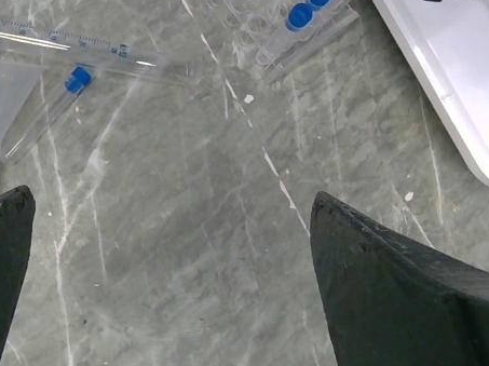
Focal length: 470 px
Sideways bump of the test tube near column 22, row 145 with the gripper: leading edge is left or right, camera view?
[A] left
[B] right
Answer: [A] left
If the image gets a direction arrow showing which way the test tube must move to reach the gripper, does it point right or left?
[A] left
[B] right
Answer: [B] right
